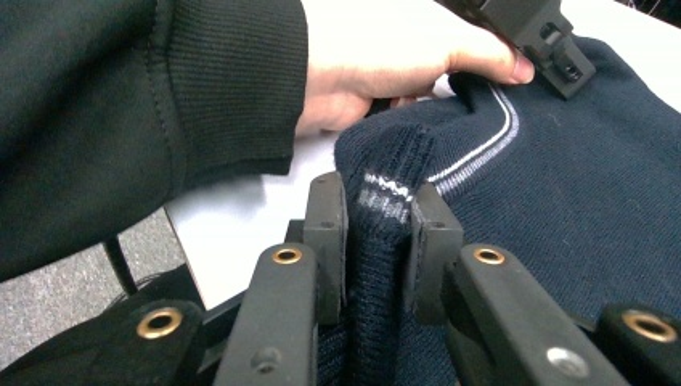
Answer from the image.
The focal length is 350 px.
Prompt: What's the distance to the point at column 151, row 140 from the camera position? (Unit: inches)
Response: around 5.2in

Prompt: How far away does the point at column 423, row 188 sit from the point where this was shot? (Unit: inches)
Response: around 3.8in

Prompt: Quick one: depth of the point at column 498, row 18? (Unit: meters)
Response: around 0.186m

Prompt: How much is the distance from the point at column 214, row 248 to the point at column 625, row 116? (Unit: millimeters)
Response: around 265mm

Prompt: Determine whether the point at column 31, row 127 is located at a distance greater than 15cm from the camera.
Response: no

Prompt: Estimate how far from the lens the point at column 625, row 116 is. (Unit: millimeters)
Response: around 226mm

